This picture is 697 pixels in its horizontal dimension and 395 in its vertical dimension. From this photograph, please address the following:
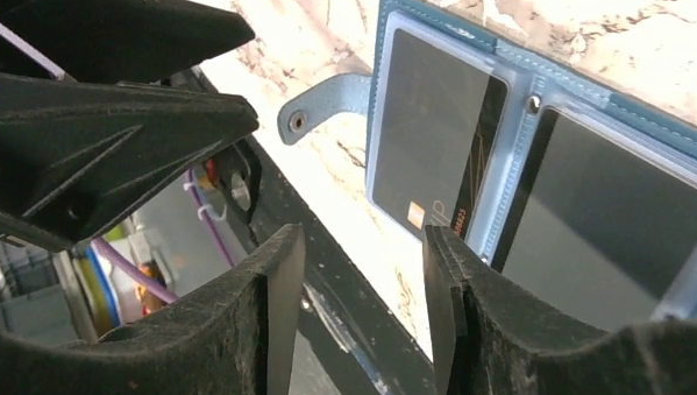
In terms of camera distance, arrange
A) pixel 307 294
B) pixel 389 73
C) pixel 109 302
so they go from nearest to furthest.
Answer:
1. pixel 389 73
2. pixel 307 294
3. pixel 109 302

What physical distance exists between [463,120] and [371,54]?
6.7 centimetres

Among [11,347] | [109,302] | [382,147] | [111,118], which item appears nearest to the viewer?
[11,347]

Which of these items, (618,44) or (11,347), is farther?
(618,44)

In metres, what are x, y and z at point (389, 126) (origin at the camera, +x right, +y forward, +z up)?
(0.017, 0.211, 0.030)

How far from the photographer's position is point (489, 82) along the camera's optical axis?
16.2cm

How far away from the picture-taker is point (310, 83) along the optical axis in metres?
0.278

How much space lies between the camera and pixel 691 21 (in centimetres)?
11.6

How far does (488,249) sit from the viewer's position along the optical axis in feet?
0.618

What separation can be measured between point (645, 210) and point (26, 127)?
18.1 cm

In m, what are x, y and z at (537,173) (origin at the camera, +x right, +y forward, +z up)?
(0.061, 0.158, 0.008)

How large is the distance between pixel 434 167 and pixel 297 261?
8.4 cm

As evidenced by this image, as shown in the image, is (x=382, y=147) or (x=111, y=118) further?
(x=382, y=147)

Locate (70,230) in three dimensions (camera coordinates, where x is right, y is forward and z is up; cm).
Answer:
(-9.8, 18.6, -1.1)

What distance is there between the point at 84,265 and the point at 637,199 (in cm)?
238.3

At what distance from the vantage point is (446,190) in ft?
0.646

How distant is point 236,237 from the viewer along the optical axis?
47.0 cm

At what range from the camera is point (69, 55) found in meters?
0.198

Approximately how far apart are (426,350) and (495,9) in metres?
0.177

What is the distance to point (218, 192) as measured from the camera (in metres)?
0.463

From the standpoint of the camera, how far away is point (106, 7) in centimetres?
18.4

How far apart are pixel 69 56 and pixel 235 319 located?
16.3 centimetres
